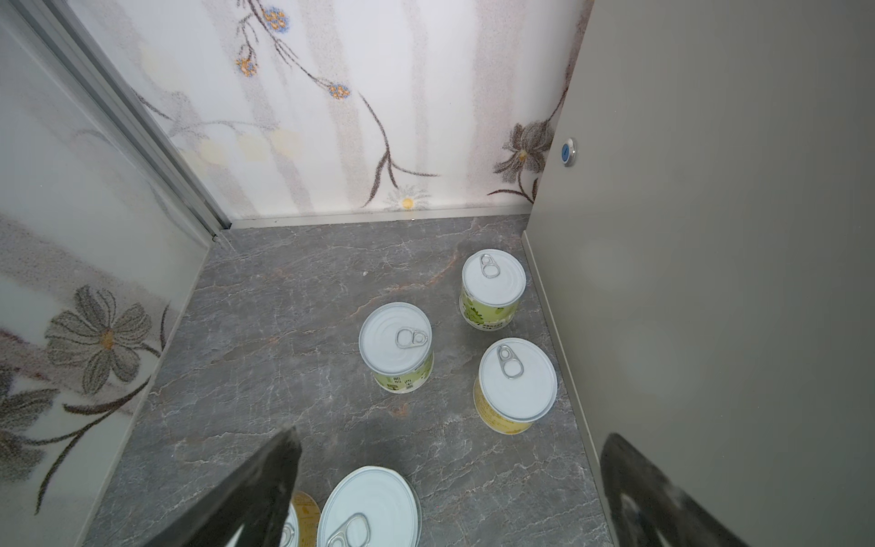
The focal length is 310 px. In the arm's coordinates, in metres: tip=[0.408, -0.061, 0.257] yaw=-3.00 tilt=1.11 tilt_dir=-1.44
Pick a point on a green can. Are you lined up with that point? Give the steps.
Green can: at (493, 274)
Spot straight below the gripper: (438, 492)
Gap right in the image ≈ 0.062 m
Gap up in the image ≈ 0.196 m
Image right, in the arm's axes = (cos(yaw), sin(yaw)) = (cos(-3.00), sin(-3.00)) = (-0.990, -0.141)
Image up, in the arm's axes = (-sin(yaw), cos(yaw)) = (0.141, -0.990)
Move = gap right × image right + gap up × image up = 0.062 × (-0.990, -0.141) + 0.196 × (0.141, -0.990) = (-0.034, -0.203) m
Goal = tip + move = (0.408, -0.061) + (-0.034, -0.203) = (0.374, -0.264) m
Distance to move = √((-0.034)² + (-0.203)²) = 0.206 m
Lined up (within 0.02 m)? 0.206 ≥ 0.02, so no
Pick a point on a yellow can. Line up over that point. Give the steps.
Yellow can: at (517, 380)
Spot straight below the gripper: (438, 492)
Gap right in the image ≈ 0.075 m
Gap up in the image ≈ 0.080 m
Image right, in the arm's axes = (cos(yaw), sin(yaw)) = (cos(-3.00), sin(-3.00)) = (-0.990, -0.141)
Image up, in the arm's axes = (-sin(yaw), cos(yaw)) = (0.141, -0.990)
Move = gap right × image right + gap up × image up = 0.075 × (-0.990, -0.141) + 0.080 × (0.141, -0.990) = (-0.063, -0.090) m
Goal = tip + move = (0.408, -0.061) + (-0.063, -0.090) = (0.345, -0.151) m
Distance to move = √((-0.063)² + (-0.090)²) = 0.110 m
Already lined up (within 0.02 m)? 0.110 ≥ 0.02, so no
